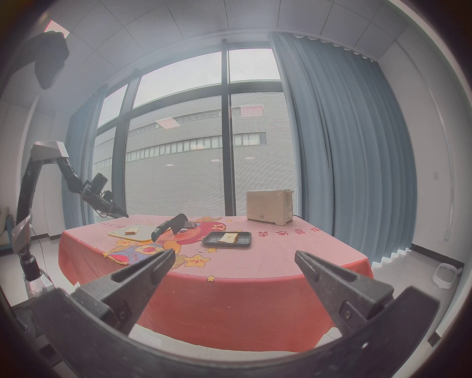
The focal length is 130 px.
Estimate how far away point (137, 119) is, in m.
1.320
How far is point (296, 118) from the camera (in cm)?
88.1
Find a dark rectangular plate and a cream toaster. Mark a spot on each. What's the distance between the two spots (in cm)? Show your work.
Dark rectangular plate: at (216, 241), depth: about 39.7 cm
Cream toaster: at (269, 207), depth: about 59.8 cm
Offset in the image plane: about 24.0 cm
Depth offset = 59.8 - 39.7 = 20.1 cm
Straight-line distance = sqrt(offset in the image plane^2 + depth offset^2) = sqrt(24.0^2 + 20.1^2) = 31.3 cm
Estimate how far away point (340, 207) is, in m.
0.865
